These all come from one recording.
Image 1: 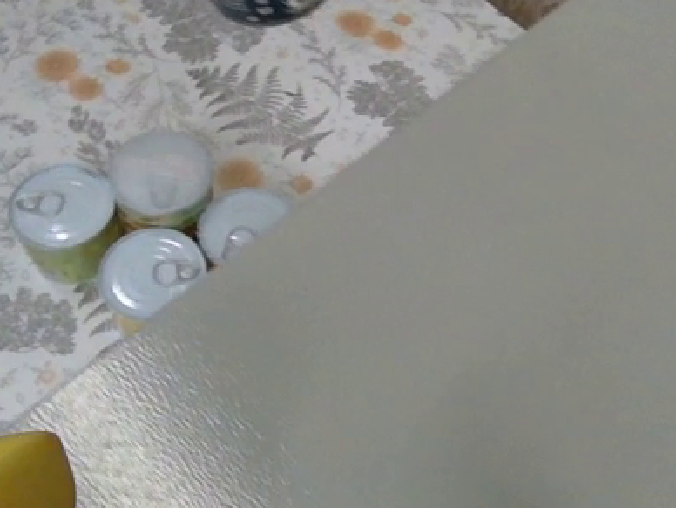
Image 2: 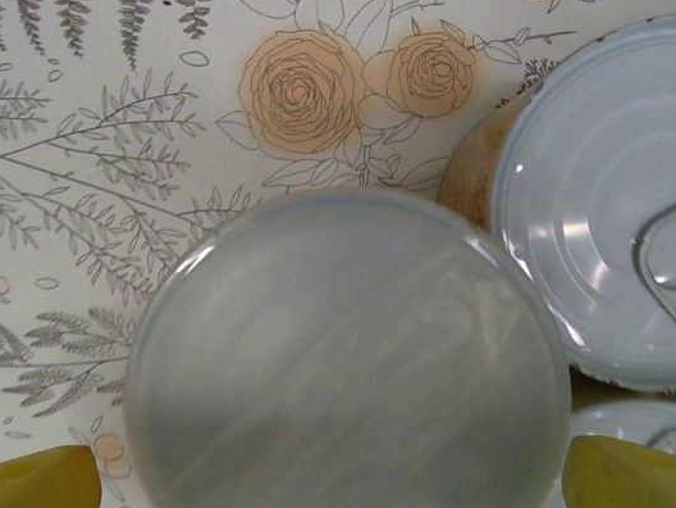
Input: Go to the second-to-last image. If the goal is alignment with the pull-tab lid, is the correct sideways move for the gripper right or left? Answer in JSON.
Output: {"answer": "left"}
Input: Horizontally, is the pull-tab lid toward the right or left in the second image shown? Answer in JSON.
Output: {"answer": "right"}
